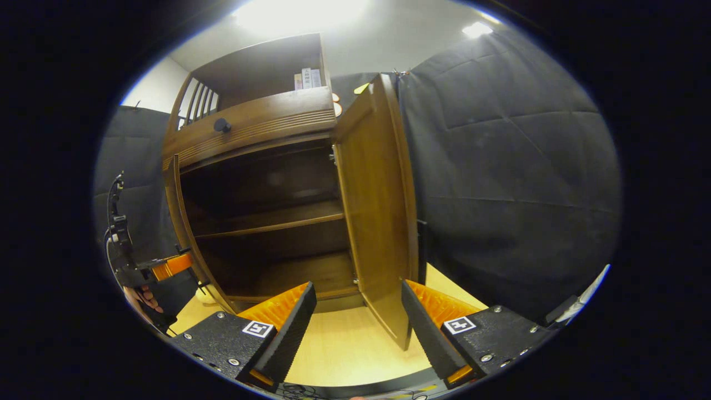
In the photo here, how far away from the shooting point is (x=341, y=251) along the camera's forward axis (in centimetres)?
81.5

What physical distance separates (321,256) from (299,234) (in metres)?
0.158

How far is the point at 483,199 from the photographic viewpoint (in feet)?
1.843

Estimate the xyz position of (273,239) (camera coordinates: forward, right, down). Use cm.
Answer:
(77.2, -39.8, 18.8)

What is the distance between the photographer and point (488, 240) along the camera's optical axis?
55.3cm

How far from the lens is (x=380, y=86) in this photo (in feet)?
0.444

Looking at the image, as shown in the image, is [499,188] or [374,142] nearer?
[374,142]

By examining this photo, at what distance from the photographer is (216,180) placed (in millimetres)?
609

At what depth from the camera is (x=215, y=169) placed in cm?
46.2

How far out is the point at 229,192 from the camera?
64.7 centimetres

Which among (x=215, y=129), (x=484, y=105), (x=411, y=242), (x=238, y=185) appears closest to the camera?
(x=411, y=242)

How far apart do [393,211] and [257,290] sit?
2.053ft

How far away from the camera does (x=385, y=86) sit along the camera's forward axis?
0.429 ft

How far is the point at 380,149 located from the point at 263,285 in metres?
0.676

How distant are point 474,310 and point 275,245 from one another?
2.826 feet

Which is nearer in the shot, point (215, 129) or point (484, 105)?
point (215, 129)

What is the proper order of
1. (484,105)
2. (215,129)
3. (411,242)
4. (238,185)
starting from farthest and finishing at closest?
(238,185)
(484,105)
(215,129)
(411,242)

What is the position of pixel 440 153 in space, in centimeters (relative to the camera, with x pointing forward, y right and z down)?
(75.5, 40.0, -27.6)

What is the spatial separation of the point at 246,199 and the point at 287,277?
419 millimetres

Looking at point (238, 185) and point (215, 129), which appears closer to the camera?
point (215, 129)

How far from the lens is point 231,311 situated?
17.05 inches

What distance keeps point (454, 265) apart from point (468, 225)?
269 mm

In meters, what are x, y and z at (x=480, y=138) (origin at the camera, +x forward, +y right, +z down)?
(0.524, 0.481, -0.294)
